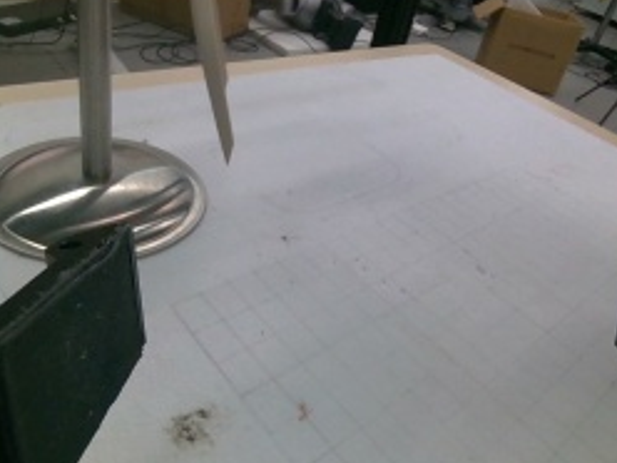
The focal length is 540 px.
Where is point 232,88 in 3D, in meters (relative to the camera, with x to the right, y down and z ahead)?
(-0.082, -0.155, 0.585)

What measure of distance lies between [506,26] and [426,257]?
265.4 cm

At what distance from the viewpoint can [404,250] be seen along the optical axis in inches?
16.08

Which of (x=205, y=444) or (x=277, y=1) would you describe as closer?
(x=205, y=444)

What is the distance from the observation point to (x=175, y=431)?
0.837ft

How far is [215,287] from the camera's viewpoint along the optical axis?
0.337 m

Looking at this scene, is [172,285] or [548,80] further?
[548,80]

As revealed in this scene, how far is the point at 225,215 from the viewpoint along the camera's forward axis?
15.70 inches

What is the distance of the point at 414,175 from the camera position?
509mm

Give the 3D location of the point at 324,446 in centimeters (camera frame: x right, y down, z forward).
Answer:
(0.8, 10.5, 26.4)

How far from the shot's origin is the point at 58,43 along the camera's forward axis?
2.108 m

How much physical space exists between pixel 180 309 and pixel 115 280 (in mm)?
243

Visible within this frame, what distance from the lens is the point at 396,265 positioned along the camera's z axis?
15.41 inches

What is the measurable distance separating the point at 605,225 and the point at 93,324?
0.536m

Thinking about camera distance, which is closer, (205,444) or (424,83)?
(205,444)

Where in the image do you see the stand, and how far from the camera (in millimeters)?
(88, 195), 368 millimeters

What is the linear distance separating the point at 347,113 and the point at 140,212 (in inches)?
11.69

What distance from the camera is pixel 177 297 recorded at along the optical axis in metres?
0.324
